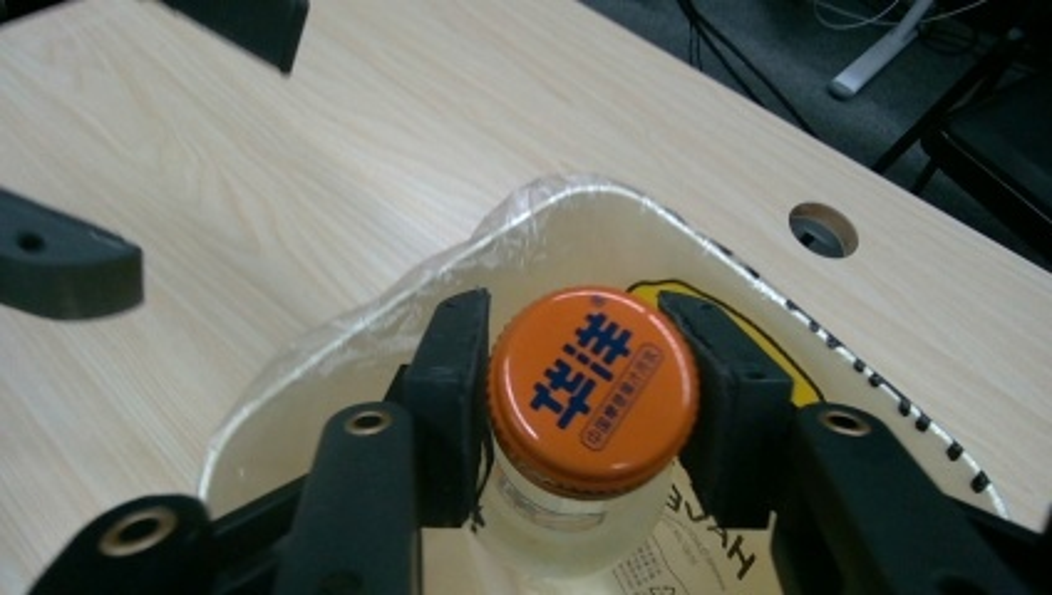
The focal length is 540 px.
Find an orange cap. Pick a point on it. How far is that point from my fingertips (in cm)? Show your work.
Where the fingertips would meet: pixel (567, 328), depth ≈ 11.2 cm
Orange cap: pixel (594, 375), depth ≈ 7.7 cm
Ahead = object depth - fingertip depth = 7.7 - 11.2 = -3.5 cm
Right of the fingertips ≈ 0.1 cm
Down from the fingertips ≈ 0.5 cm
Total distance = √(ahead² + right² + down²) = √((-3.5)² + 0.1² + 0.5²) = 3.5 cm
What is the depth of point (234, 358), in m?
0.287
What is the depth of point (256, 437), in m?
0.134
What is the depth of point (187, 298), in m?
0.302
